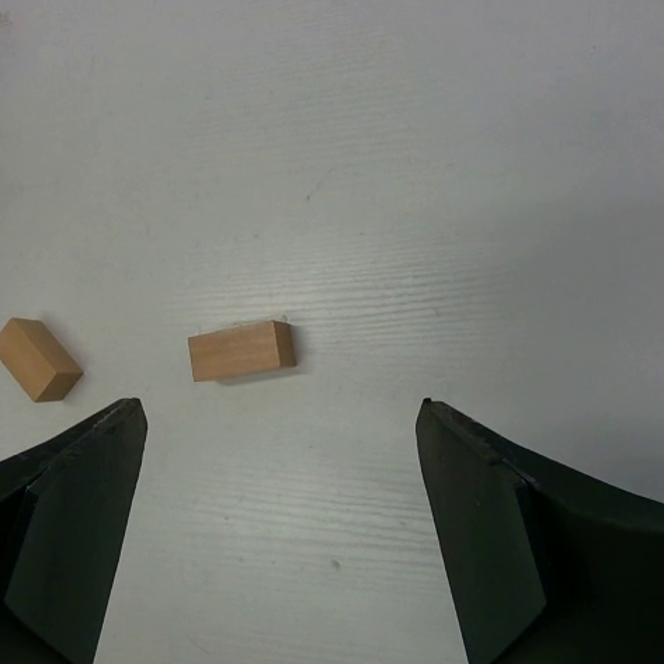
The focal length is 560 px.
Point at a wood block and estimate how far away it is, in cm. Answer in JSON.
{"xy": [34, 357], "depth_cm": 32.8}
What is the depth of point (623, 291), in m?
0.247
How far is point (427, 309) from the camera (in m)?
0.276
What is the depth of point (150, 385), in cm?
32.8
